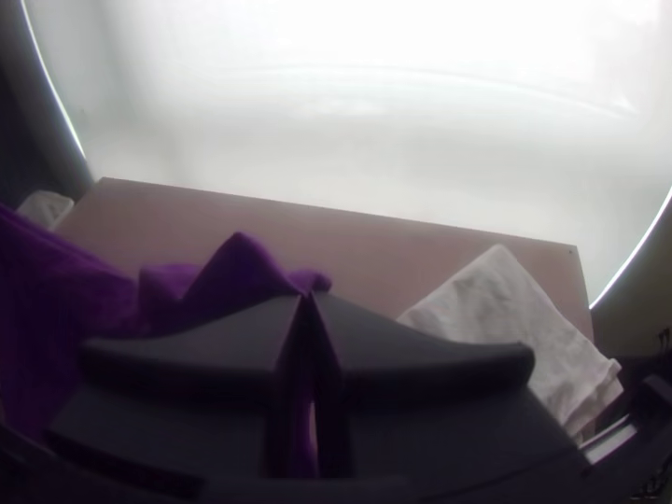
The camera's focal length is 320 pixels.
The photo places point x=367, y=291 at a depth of 47.5cm.
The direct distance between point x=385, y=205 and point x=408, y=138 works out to 18.0cm.
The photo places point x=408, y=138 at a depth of 57.0cm.
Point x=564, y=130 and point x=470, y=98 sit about 19.5cm from each other.
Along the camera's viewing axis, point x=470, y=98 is 47.1cm out.
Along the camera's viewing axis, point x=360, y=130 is 58.5cm out.
